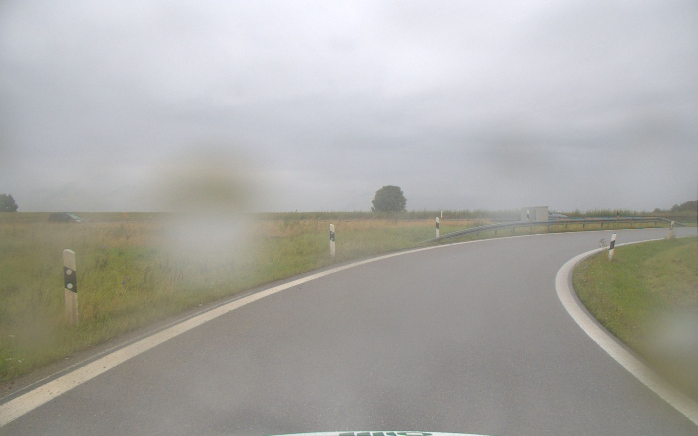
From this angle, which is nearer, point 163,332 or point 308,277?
point 163,332

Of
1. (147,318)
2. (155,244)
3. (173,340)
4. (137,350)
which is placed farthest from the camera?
(155,244)

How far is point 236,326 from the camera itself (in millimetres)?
7531

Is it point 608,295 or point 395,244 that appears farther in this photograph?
point 395,244

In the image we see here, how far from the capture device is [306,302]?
9.50m

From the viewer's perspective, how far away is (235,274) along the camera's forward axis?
13394 mm

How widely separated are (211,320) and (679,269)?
1294cm

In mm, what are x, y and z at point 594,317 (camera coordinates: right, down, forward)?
(3740, 1539, 9167)

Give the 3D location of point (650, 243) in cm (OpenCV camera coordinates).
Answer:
(1248, 118, 2481)

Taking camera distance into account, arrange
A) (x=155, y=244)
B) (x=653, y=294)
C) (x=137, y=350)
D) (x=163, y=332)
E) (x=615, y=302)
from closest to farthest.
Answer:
(x=137, y=350), (x=163, y=332), (x=615, y=302), (x=653, y=294), (x=155, y=244)

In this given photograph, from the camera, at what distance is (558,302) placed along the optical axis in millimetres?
10505

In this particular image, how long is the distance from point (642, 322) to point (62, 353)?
7586 millimetres

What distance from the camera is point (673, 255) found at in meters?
18.9

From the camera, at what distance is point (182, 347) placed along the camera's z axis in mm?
6280

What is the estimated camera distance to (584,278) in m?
13.7

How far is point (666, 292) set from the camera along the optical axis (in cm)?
1268

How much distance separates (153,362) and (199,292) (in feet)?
14.8

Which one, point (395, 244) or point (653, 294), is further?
point (395, 244)

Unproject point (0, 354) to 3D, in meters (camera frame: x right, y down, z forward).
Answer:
(-3.58, 1.35, 5.94)

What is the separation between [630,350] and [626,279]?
684 cm

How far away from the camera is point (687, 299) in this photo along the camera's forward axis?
11.4 meters

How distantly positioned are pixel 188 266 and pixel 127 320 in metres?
6.55

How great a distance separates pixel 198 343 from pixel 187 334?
46 centimetres
